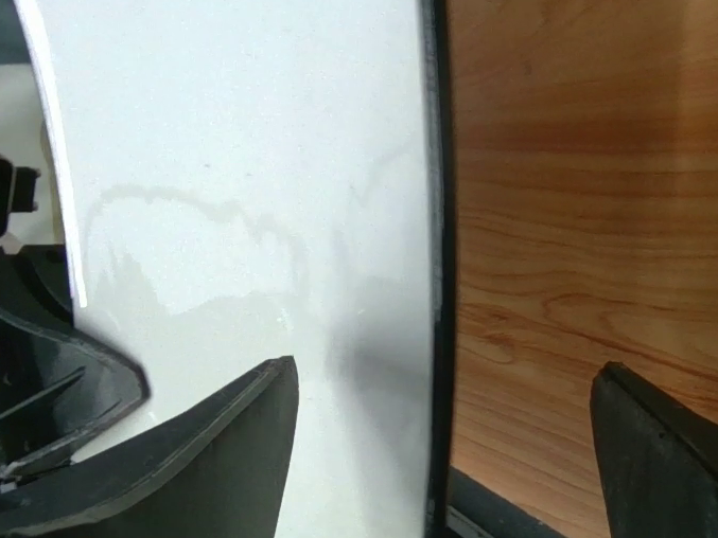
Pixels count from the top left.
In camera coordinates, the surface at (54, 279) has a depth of 32 cm.
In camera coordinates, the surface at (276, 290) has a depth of 17 cm.
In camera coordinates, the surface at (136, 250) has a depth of 23 cm.
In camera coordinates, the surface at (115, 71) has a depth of 21 cm.
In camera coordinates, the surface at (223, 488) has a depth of 10 cm.
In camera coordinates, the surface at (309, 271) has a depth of 15 cm.
